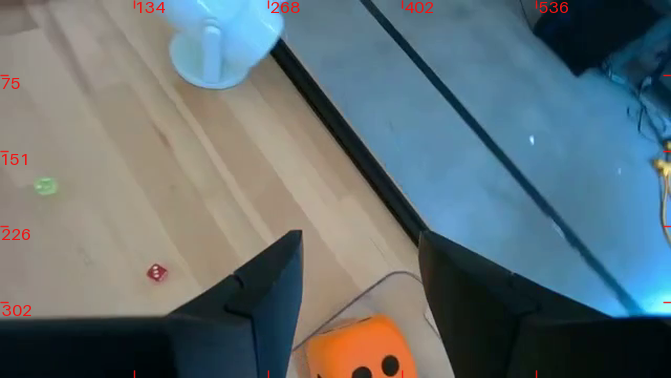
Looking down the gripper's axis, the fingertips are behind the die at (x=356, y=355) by 0.131 m.
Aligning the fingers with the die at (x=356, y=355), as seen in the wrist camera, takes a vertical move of 0.188 m down.
